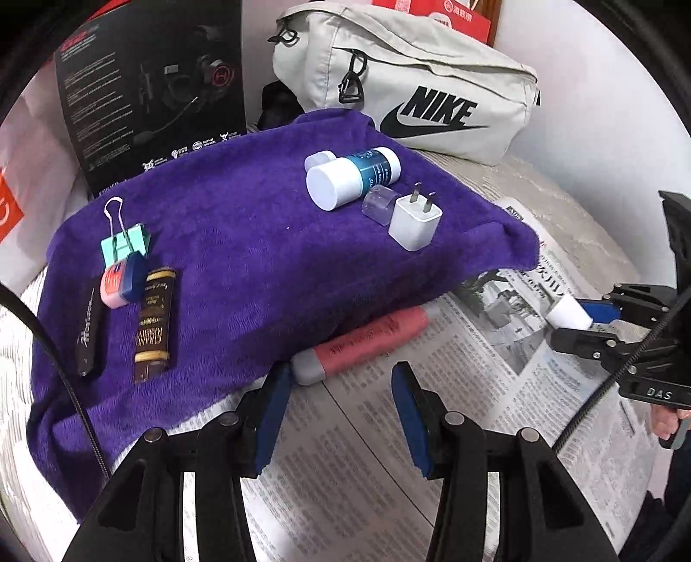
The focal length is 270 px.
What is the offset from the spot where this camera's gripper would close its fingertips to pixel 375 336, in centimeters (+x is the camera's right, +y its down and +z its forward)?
(1.7, -1.6, 0.1)

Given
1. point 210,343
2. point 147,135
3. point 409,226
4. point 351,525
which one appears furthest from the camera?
point 147,135

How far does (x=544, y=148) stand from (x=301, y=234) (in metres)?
0.595

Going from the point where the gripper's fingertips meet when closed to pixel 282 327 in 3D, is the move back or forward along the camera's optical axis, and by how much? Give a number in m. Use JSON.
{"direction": "back", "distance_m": 0.028}

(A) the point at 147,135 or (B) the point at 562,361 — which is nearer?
(B) the point at 562,361

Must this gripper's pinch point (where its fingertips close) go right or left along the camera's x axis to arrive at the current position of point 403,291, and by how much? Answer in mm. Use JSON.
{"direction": "right", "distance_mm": 31}

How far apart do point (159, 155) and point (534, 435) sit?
0.375 m

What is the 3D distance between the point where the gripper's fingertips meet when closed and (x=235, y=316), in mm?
65

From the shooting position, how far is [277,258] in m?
0.165

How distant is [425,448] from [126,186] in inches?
11.09

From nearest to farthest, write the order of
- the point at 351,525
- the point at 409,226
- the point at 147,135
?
the point at 351,525, the point at 409,226, the point at 147,135

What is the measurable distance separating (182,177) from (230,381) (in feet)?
0.648

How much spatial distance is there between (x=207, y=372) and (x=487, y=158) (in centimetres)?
40.1

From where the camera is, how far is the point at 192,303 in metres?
0.141

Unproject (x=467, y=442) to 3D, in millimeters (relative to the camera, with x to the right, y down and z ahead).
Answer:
(37, 42, 63)

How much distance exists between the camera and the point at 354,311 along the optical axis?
119mm

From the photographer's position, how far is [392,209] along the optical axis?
0.174 metres

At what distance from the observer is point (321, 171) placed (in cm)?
17.0

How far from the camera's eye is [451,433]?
0.225ft

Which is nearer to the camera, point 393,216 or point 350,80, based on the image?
point 393,216

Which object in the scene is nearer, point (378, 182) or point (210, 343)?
point (210, 343)

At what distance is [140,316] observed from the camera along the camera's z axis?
12.3 cm

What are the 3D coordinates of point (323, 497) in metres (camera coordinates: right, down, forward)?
(-0.008, 0.090, 0.096)

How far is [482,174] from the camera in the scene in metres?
0.284

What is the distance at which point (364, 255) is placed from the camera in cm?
17.2

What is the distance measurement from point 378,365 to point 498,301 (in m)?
0.104

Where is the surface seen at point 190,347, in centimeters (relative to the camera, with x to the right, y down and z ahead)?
(-8.2, 2.6, 12.7)
